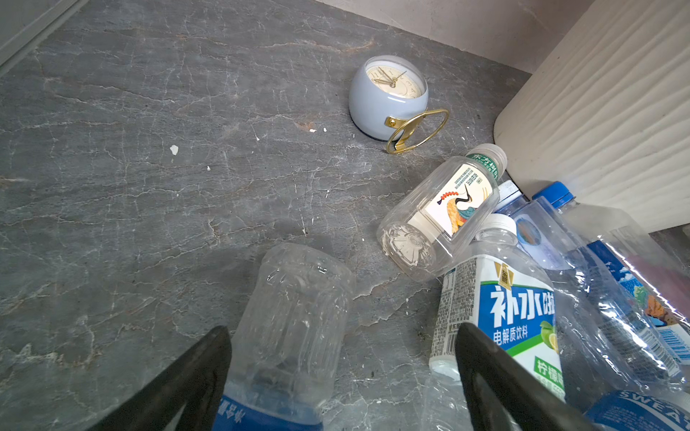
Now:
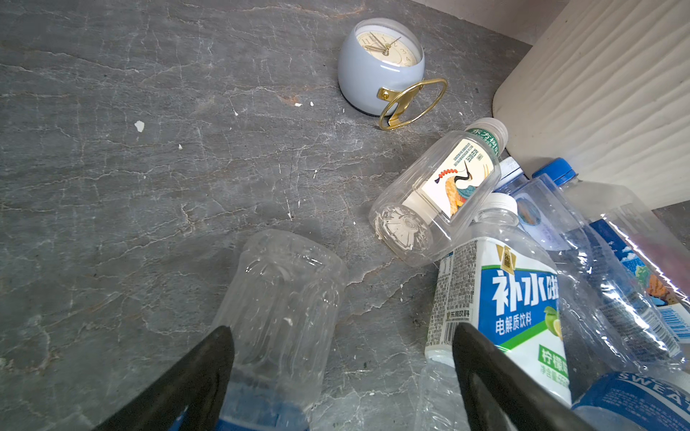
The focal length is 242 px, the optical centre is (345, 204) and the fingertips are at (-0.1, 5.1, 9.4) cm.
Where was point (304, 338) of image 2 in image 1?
[319, 338]
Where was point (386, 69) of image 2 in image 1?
[392, 100]
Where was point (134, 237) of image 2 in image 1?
[167, 248]
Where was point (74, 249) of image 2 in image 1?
[116, 258]
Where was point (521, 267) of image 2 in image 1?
[518, 283]
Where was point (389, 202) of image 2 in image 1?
[396, 220]
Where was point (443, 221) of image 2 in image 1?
[445, 239]
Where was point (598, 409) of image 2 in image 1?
[600, 425]
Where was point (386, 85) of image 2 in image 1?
[392, 114]
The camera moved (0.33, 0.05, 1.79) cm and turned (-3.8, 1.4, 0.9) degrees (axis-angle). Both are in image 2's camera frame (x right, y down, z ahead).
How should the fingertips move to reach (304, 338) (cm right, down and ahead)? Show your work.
Same point in image 1: (319, 338)
Lens distortion: small
With the camera's turn undone = (319, 338) rotated by (3.8, -1.4, -0.9) degrees = (316, 318)
Parallax in y = 318 - 338 = -20 px
Pixels from centre = 318 - 204 = 114 px
Depth = (focal length · move down - pixels from centre · move ahead) / parallax = (242 · 0.05 - 114 · 1.79) / (-20) = (12.1 - 204.06) / (-20) = -191.96 / (-20) = 9.6 cm
Right of the camera ≈ -1.6 cm
Down from the camera ≈ 5.0 cm
From the fingertips = (right, down, depth) - fingertips = (-1.6, 5.0, 9.6) - (-0.1, 5.1, 9.4) = (-1.5, -0.1, 0.2) cm
If I closed now, would that point be between the fingertips? yes
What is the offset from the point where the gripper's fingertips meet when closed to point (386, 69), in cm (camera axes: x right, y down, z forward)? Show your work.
Same point in image 1: (392, 100)
Lens distortion: small
With the camera's turn undone = (392, 100) rotated by (3.8, -1.4, -0.9) degrees = (385, 80)
Parallax in y = 80 - 69 = 11 px
Pixels from centre = 80 - 204 = -124 px
Depth = (focal length · move down - pixels from centre · move ahead) / parallax = (242 · 0.05 - (-124) · 1.79) / 11 = (12.1 - (-221.96)) / 11 = 234.06 / 11 = 21.3 cm
Right of the camera ≈ 3.6 cm
Down from the camera ≈ -11.1 cm
From the fingertips = (right, down, depth) - fingertips = (3.6, -11.1, 21.3) - (-0.1, 5.1, 9.4) = (3.7, -16.2, 11.9) cm
If I closed now, would that point be between the fingertips? no
